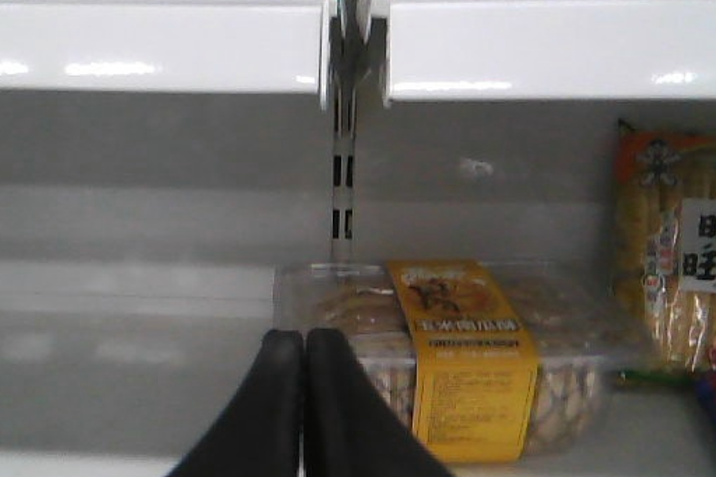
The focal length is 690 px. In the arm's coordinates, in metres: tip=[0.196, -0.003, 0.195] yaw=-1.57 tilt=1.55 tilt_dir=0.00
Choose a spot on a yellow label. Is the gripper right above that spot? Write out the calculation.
Yellow label: pixel (457, 357)
Spot straight below the gripper: below the image
Gap right in the image: about 0.094 m
Gap up in the image: about 0.256 m
Image right, in the arm's axes = (cos(yaw), sin(yaw)) = (cos(-1.57), sin(-1.57)) = (0.001, -1.000)
Image up, in the arm's axes = (-sin(yaw), cos(yaw)) = (1.000, 0.001)
Move = gap right * image right + gap up * image up = 0.094 * (0.001, -1.000) + 0.256 * (1.000, 0.001) = (0.256, -0.094) m
New position = tip + move = (0.196, -0.003) + (0.256, -0.094) = (0.452, -0.097) m
Length of the move = sqrt(0.256^2 + (-0.094)^2) = 0.273 m
Lined up (within 0.02 m)? 0.273 >= 0.02, so no
